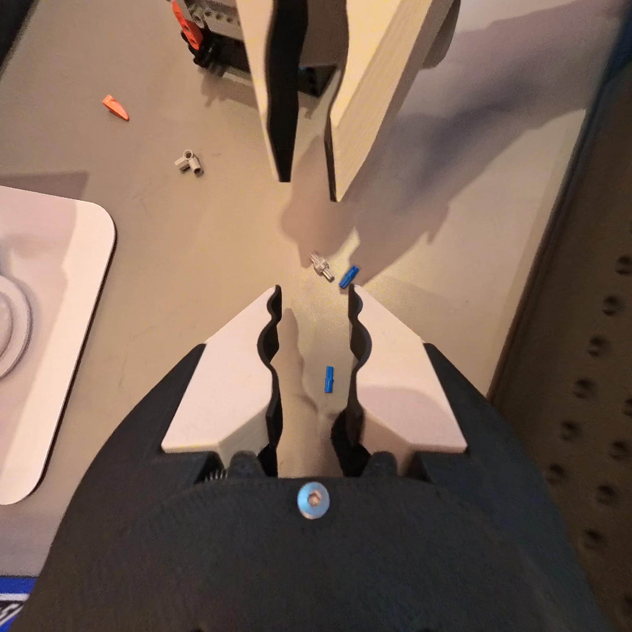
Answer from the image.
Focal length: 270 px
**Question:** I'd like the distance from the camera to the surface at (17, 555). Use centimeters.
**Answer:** Approx. 18.4 centimeters

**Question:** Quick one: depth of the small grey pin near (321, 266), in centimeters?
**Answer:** Approx. 17.2 centimeters

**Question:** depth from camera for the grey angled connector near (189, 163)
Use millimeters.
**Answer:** Approx. 196 millimeters

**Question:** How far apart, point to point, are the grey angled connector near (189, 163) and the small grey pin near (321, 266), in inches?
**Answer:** Approx. 5.1 inches

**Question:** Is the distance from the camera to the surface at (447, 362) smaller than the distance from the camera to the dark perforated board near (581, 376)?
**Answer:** Yes

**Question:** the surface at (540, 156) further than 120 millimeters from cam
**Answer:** Yes

